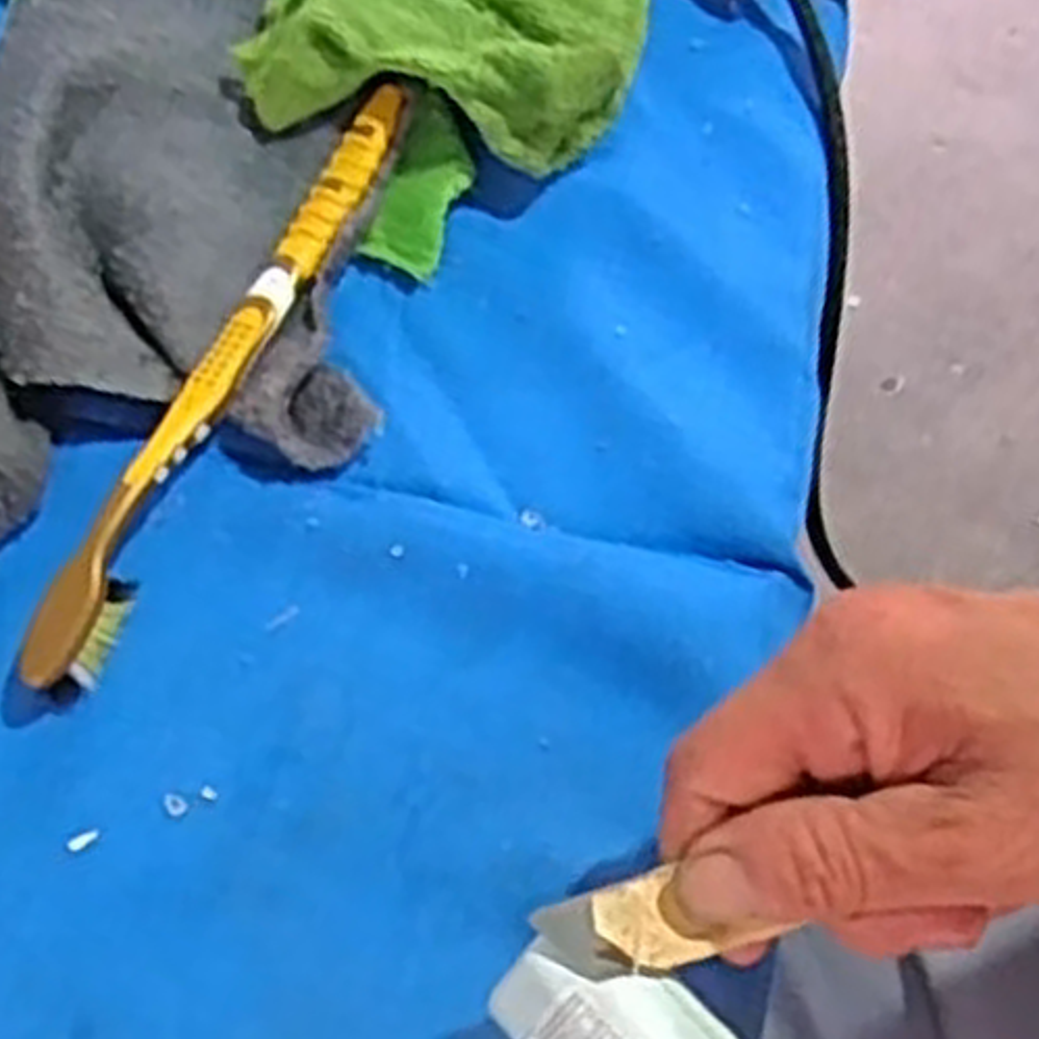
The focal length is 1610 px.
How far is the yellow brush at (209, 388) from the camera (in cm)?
40.3
